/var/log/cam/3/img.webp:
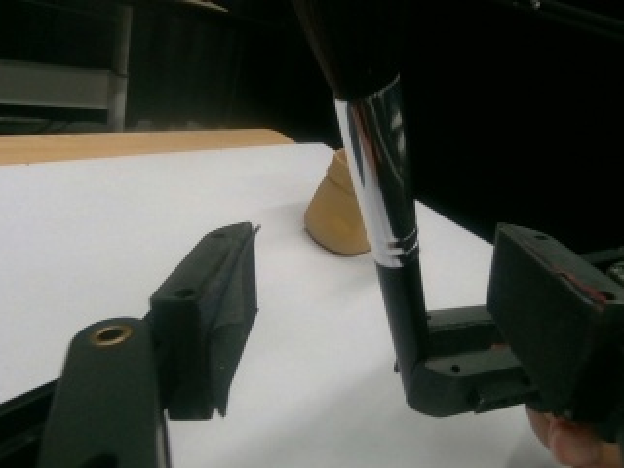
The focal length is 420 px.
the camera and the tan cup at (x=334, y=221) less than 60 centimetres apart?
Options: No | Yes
Yes
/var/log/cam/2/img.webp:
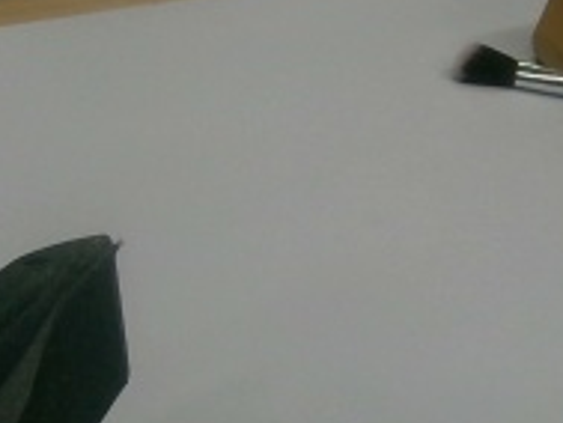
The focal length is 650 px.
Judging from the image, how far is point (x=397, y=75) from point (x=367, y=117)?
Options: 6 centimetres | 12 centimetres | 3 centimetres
6 centimetres
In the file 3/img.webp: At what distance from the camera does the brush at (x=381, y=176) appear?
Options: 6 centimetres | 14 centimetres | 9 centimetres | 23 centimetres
9 centimetres
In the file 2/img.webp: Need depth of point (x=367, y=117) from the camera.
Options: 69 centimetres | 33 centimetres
33 centimetres
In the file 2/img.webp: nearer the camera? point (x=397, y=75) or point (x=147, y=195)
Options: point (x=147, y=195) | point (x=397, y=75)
point (x=147, y=195)
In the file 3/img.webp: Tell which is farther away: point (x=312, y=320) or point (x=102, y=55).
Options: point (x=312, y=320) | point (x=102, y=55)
point (x=102, y=55)
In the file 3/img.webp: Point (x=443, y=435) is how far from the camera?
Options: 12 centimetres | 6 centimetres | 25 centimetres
25 centimetres
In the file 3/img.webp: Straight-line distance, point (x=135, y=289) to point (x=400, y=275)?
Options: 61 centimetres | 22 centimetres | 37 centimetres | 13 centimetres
22 centimetres
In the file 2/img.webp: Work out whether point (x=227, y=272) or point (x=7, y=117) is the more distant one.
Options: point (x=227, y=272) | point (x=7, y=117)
point (x=7, y=117)
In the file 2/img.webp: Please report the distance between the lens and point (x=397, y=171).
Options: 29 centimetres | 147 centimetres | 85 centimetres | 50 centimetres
29 centimetres
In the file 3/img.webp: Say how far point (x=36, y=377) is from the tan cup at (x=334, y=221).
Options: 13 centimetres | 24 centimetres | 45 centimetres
24 centimetres
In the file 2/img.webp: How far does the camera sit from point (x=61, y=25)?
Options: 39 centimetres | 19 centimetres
39 centimetres
